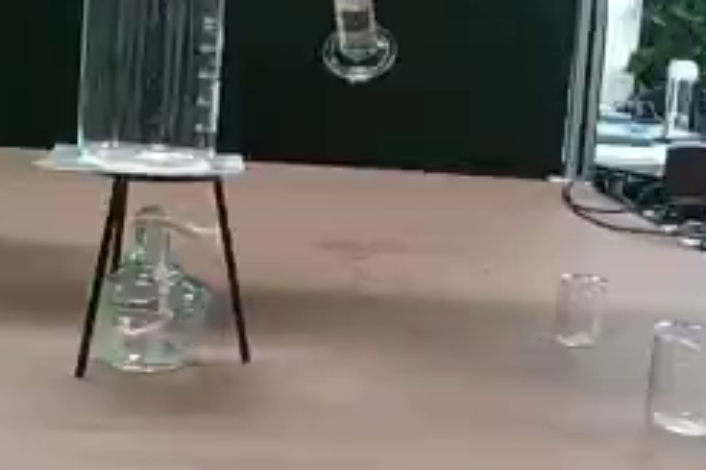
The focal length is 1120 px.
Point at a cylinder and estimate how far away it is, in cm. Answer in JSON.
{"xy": [151, 85], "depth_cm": 69.5}
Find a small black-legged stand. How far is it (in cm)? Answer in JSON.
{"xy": [119, 183], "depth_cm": 66.8}
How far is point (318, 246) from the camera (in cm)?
116.1
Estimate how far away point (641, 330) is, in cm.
90.6
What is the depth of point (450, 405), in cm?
68.2
